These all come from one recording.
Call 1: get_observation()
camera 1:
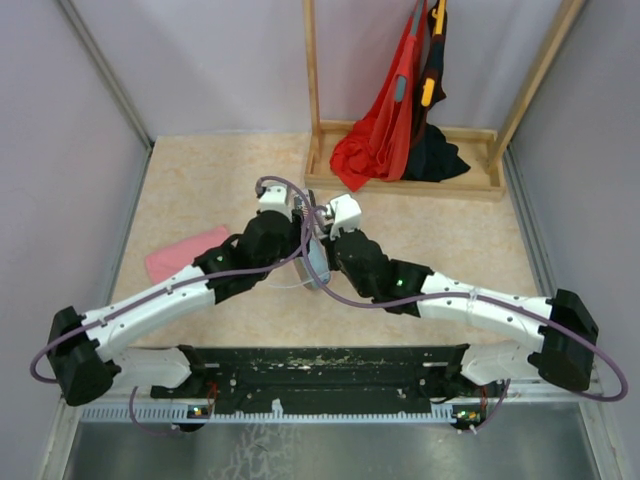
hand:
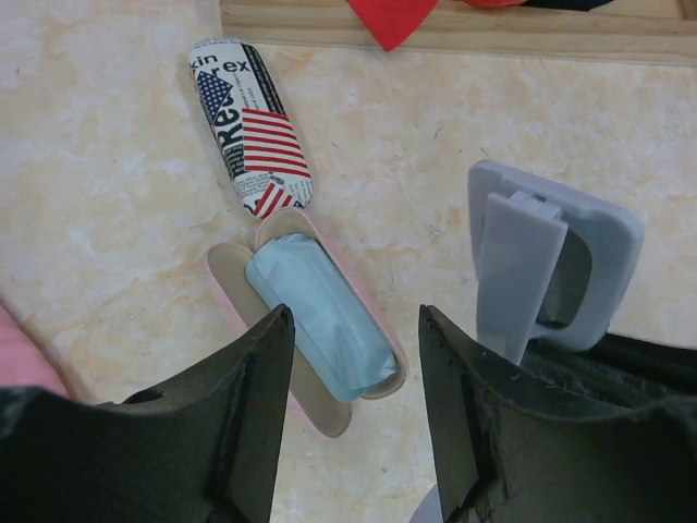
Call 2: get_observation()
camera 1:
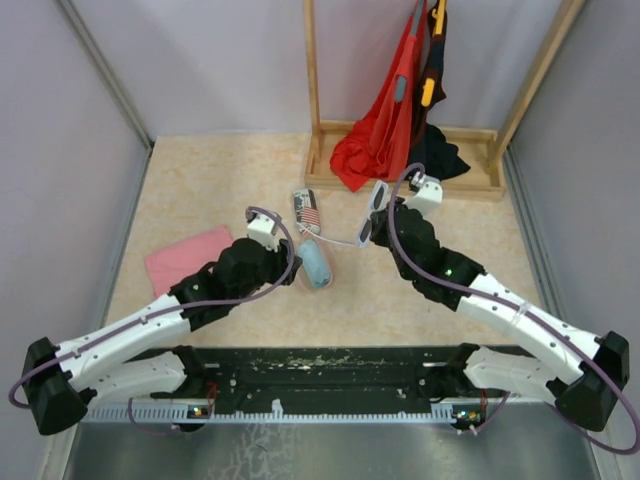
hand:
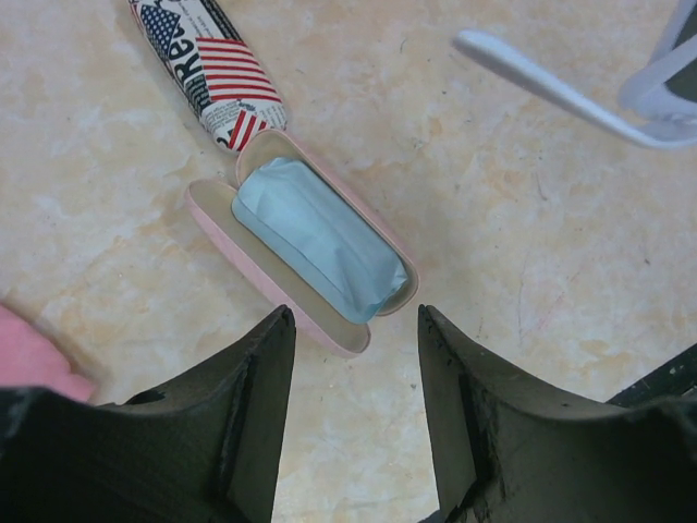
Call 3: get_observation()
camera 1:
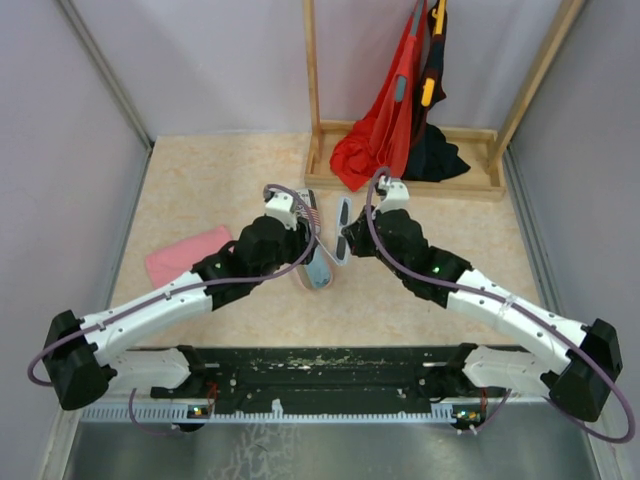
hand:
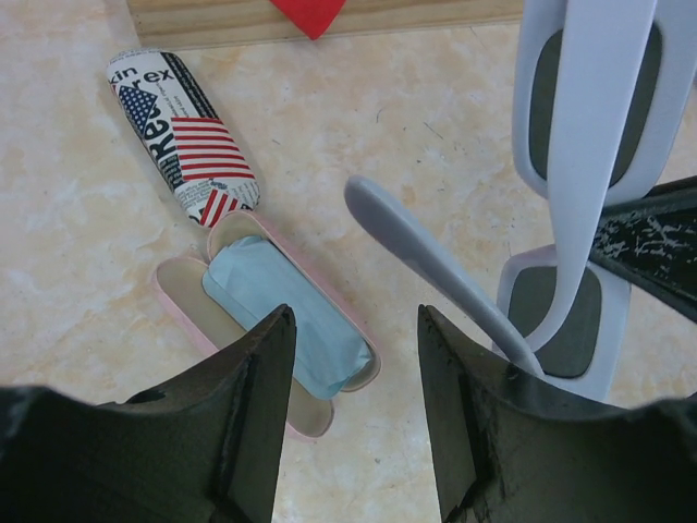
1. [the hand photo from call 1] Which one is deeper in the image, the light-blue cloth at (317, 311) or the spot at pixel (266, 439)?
It would be the light-blue cloth at (317, 311).
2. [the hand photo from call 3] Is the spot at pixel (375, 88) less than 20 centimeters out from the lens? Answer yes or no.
no
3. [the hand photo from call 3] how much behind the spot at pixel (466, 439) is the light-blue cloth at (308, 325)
Roughly 24.2 centimeters farther from the camera.
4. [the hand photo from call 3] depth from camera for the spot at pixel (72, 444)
Looks like 4.0 centimeters.
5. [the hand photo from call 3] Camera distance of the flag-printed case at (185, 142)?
31.2 centimeters from the camera.
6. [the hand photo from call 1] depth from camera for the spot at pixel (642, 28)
Maybe 43.7 centimeters.
